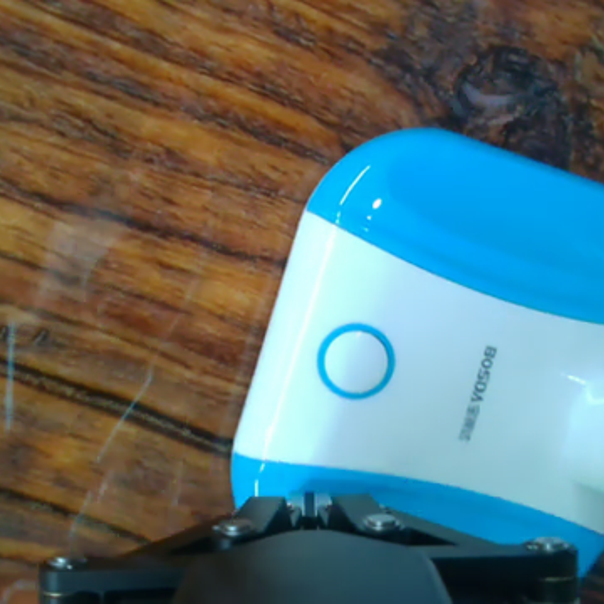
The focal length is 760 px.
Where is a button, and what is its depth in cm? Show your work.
Location: (354, 351)
Endpoints: (319, 361), (393, 361)
Span in the image = 393 - 319 = 74 px
True span ~ 2.6 cm
Depth = focal length * true span / span in the image = 760 * 2.6 / 74 = 26.7 cm
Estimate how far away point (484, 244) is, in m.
0.266
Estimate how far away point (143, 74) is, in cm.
26.0
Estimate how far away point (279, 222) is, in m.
0.277
